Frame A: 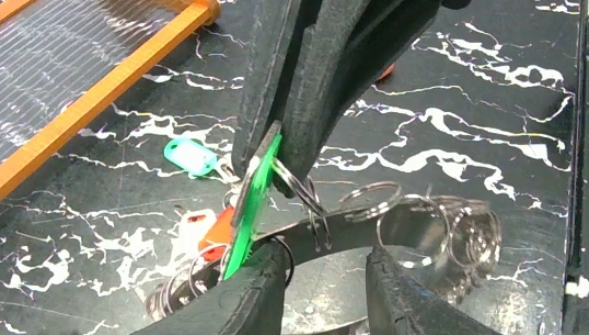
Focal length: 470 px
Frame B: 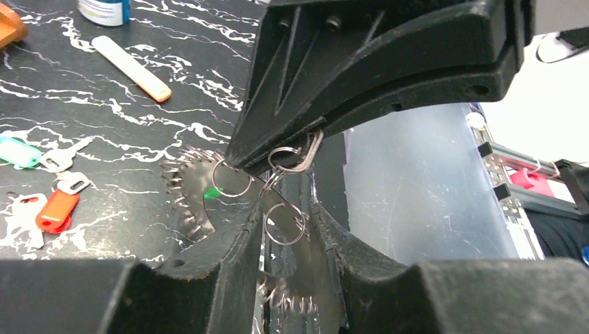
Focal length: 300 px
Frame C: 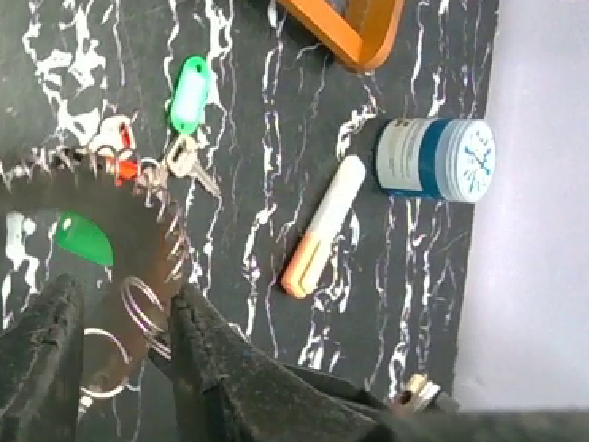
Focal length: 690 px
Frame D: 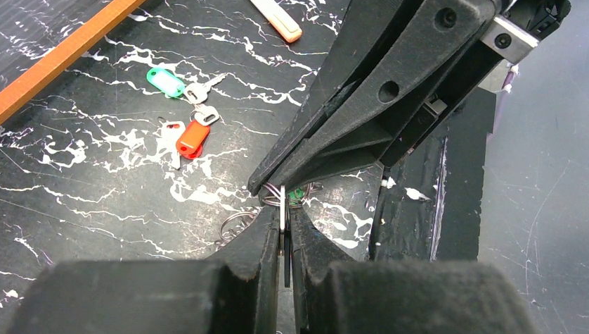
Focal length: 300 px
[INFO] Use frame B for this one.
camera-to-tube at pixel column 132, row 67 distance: 38.7 cm.
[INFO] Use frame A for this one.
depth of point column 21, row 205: 36.0 cm.
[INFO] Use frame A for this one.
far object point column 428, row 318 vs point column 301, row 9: Point column 301, row 9.
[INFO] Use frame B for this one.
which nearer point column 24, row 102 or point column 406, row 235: Point column 24, row 102.
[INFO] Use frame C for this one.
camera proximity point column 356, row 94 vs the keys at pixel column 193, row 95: The keys at pixel column 193, row 95.
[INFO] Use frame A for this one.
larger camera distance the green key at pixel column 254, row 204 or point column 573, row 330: Point column 573, row 330.
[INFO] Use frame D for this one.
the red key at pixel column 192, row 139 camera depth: 32.0 cm.
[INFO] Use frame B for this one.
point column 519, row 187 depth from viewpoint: 64.8 cm.
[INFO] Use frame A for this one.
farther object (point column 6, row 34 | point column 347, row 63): Point column 6, row 34.
